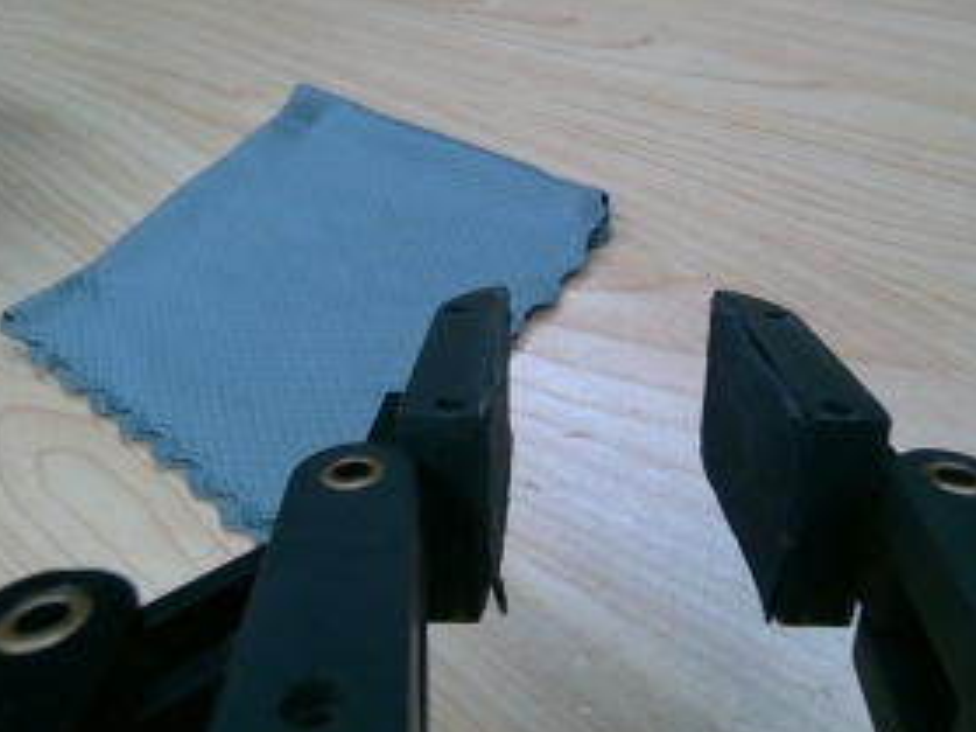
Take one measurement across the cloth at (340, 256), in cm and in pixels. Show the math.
Physical span ≈ 12.5 cm
Endpoints: (125, 432), (475, 148)
Span in the image = √((475 - 125)² + (432 - 148)²) = 451 px
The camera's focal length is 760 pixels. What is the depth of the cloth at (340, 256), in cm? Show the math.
Distance = focal length · physical span / span in the image = 760 · 12.5 / 451 = 21.1 cm
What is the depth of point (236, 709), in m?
0.049
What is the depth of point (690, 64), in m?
0.263
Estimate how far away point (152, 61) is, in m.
0.306
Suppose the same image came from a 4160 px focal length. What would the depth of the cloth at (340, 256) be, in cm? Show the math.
Distance = focal length · physical span / span in the image = 4160 · 12.5 / 451 = 115.3 cm
